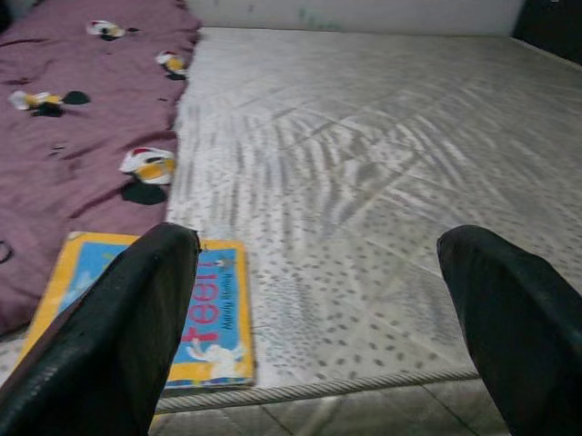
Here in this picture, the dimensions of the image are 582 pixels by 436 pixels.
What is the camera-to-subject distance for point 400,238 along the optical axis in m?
0.480

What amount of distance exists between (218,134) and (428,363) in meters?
0.509

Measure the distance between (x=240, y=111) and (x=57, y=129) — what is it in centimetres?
32.8

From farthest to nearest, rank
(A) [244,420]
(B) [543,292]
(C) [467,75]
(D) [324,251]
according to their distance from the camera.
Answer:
(C) [467,75] → (D) [324,251] → (A) [244,420] → (B) [543,292]

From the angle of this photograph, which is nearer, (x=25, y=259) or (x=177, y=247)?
(x=177, y=247)

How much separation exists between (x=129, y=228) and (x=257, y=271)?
16.3cm

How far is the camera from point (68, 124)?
63.3 centimetres

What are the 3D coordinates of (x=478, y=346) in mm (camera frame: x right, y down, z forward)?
(43, 30, 85)

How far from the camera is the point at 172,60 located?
87.8 centimetres

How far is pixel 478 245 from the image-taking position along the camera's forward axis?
8.5cm

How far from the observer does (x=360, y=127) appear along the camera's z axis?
0.738 meters

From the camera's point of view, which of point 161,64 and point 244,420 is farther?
point 161,64

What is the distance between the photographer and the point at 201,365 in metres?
0.320

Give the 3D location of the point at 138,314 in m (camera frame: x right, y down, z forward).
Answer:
(-0.026, 0.017, 0.064)

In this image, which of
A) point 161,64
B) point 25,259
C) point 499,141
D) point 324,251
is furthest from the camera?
point 161,64

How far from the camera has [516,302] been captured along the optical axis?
0.232ft

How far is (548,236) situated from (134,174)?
573mm

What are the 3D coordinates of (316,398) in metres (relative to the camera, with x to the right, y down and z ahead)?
(0.021, 0.157, 0.316)

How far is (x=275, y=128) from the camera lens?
71.2 cm

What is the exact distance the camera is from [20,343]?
333mm

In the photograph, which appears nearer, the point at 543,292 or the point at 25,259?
the point at 543,292

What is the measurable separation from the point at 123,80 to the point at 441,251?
859 mm
